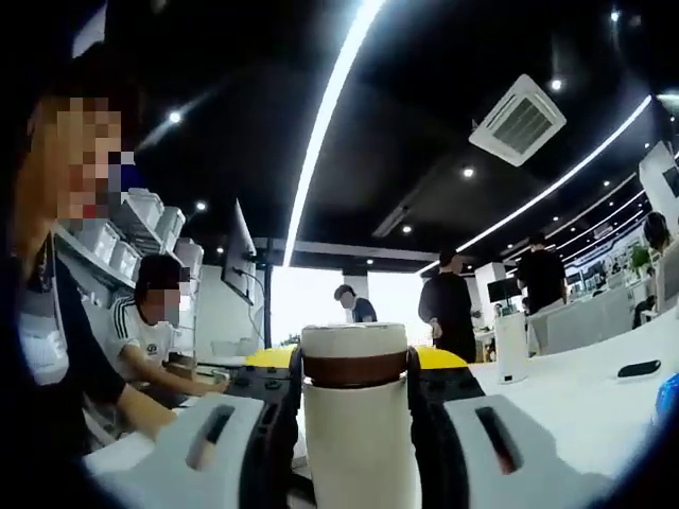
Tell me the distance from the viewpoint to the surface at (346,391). About 3.6 inches
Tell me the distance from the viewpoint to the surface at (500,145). About 71.5 inches
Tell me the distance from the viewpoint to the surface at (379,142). About 90.0 inches
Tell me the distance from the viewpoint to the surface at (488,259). About 200.8 inches
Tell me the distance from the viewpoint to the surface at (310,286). About 185.7 inches
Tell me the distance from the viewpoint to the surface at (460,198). About 123.8 inches
